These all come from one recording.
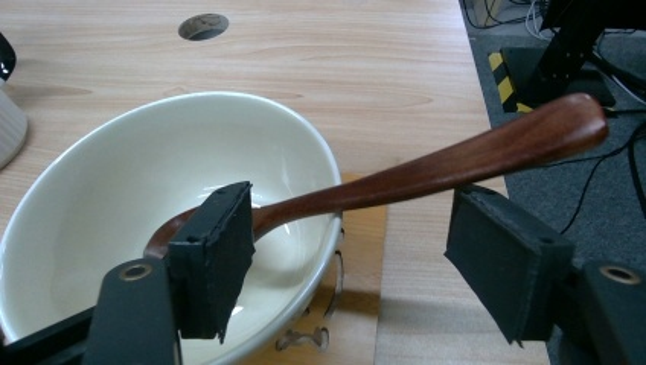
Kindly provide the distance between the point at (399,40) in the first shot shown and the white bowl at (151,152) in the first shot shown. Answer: ~0.231 meters
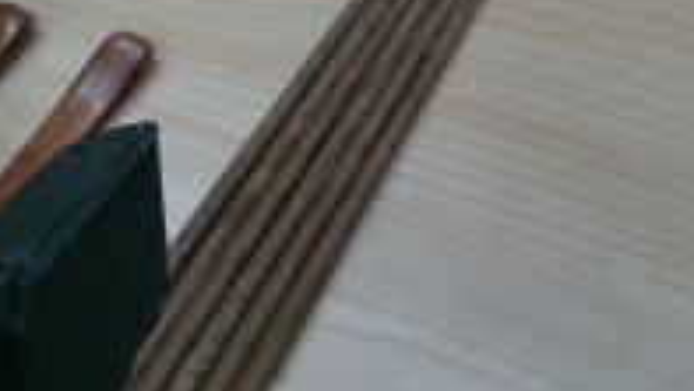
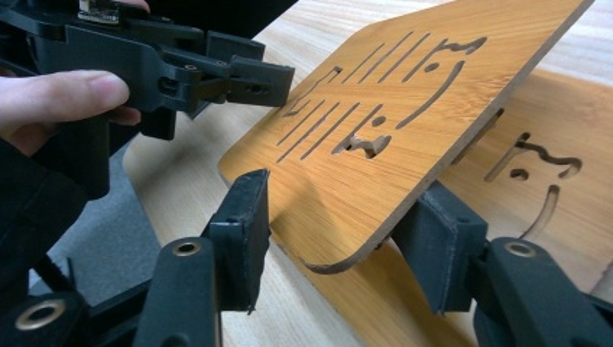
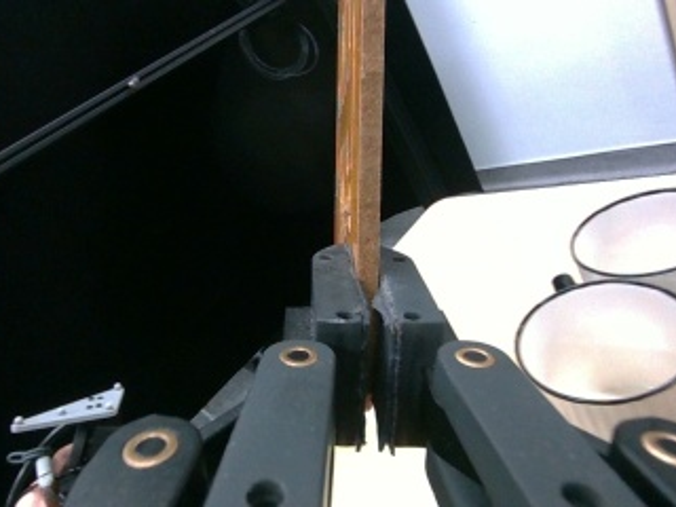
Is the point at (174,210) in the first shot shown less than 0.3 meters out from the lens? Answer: Yes
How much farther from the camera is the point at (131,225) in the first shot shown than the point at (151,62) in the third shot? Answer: 0.028 meters
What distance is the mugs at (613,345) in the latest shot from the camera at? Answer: ~0.285 meters
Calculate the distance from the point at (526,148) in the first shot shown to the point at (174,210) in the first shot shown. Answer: ~0.162 meters
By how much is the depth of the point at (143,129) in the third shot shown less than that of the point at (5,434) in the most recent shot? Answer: 0.894 meters
